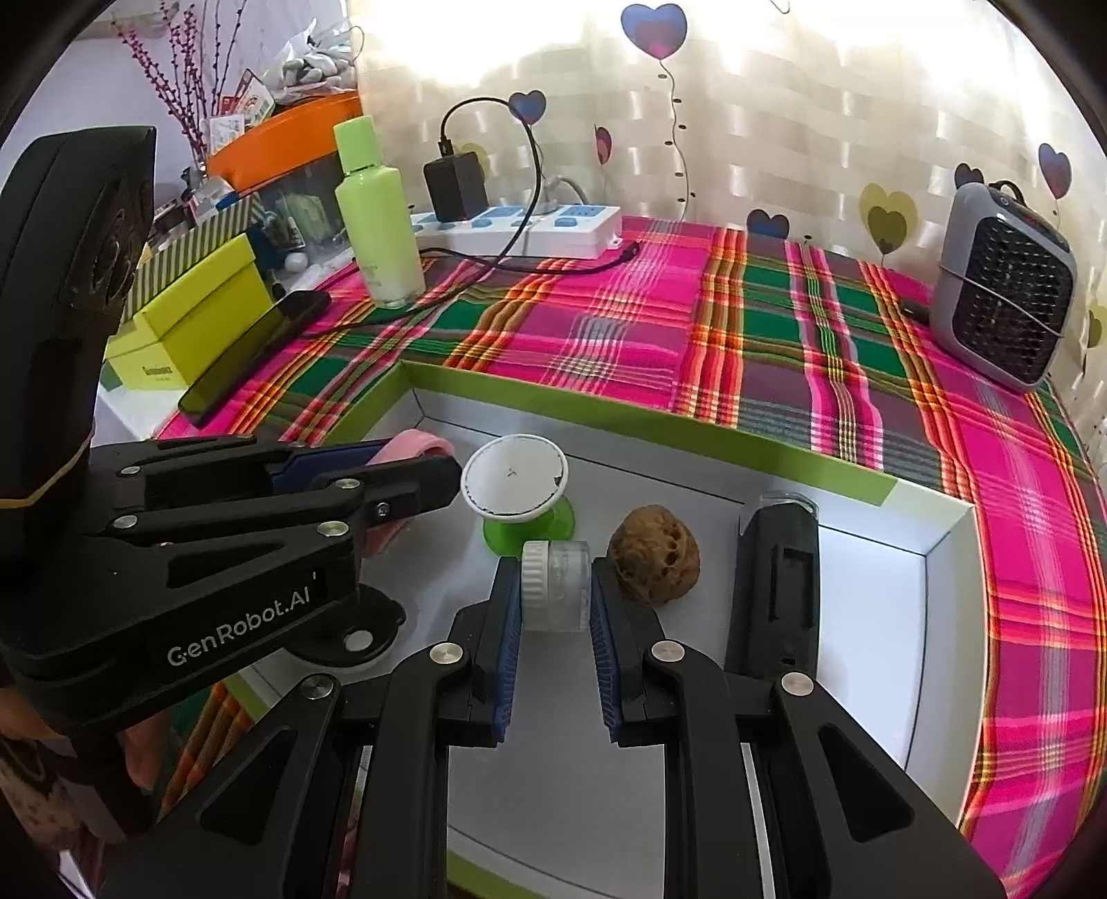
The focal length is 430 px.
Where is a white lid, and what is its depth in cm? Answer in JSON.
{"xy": [556, 585], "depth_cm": 10.8}
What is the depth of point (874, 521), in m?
0.119
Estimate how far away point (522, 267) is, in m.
0.307
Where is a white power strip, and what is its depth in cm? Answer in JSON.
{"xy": [526, 225], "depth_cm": 31.2}
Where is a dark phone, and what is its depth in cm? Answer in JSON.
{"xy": [256, 353], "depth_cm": 27.2}
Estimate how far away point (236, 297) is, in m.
0.326
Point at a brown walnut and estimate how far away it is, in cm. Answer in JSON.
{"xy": [653, 554], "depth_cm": 11.5}
